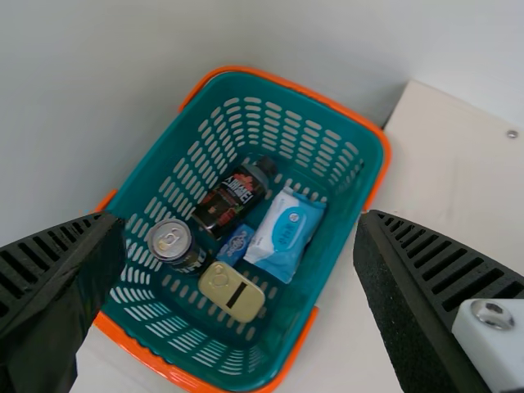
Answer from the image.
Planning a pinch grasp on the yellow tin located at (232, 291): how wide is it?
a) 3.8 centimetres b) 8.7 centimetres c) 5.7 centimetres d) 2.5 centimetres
c
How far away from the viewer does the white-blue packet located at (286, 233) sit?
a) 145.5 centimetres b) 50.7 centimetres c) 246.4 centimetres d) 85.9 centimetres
b
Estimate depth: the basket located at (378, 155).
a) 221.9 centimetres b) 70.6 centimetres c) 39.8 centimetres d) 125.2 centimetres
c
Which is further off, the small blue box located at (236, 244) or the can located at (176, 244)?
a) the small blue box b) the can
a
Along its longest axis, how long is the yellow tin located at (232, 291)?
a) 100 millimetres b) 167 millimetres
a
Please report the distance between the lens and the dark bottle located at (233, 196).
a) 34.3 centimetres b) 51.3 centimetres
b
